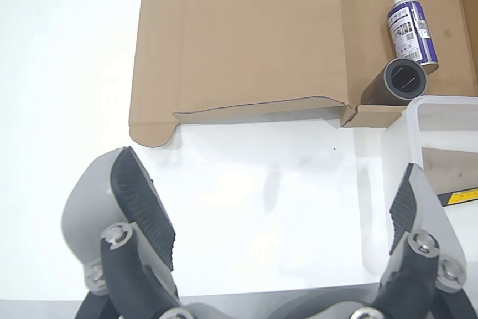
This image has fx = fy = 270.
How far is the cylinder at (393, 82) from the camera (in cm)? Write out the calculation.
Real size ≈ 5.0 cm
Edges: (393, 60), (393, 104)
Size in the image = 104 − 60 = 44 px
Depth = focal length × real size ÷ size in the image = 270 × 5.0 ÷ 44 = 30.7 cm
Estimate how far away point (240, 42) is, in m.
0.329
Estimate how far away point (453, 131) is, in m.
0.350
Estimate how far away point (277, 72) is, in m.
0.309
